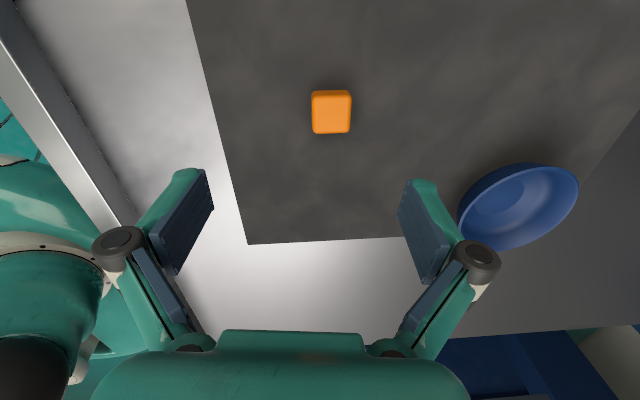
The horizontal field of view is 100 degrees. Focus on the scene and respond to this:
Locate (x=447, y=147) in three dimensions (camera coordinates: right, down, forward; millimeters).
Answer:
(118, -49, 248)

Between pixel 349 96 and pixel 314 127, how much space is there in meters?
0.035

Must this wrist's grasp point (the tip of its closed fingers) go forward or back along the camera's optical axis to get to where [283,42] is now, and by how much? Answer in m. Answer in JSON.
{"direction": "forward", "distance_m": 0.049}

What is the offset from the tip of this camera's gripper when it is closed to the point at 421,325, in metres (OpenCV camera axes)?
(0.035, 0.039, -0.061)

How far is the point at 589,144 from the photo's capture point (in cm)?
25.7

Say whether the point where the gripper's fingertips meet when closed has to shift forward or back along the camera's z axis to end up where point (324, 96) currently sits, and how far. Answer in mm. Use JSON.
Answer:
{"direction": "forward", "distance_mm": 59}

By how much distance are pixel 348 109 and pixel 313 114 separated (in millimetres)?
26

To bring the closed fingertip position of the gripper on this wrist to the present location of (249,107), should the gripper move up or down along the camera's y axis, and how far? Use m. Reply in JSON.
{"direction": "up", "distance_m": 0.069}

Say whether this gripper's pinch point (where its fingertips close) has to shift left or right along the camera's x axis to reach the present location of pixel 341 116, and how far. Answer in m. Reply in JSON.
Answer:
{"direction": "right", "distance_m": 0.023}

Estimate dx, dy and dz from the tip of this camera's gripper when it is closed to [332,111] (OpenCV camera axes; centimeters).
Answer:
(1.6, -6.2, 6.4)

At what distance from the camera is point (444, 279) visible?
0.276 ft

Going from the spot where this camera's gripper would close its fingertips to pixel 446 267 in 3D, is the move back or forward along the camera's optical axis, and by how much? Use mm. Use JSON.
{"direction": "back", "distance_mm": 48}

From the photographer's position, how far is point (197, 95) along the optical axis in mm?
209

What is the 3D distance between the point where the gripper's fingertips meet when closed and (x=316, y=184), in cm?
12.8

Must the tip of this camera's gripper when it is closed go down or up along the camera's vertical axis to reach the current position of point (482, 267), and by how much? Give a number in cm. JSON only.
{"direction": "down", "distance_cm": 2.6}

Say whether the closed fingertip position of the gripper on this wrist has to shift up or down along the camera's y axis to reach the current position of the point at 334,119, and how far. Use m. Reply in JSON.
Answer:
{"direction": "up", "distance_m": 0.058}

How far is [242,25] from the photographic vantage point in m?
0.178

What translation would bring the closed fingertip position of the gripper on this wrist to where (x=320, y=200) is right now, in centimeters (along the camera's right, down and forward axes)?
(0.7, 0.4, 14.0)

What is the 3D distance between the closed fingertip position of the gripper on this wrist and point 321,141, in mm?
110

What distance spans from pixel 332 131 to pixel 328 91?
0.029 m
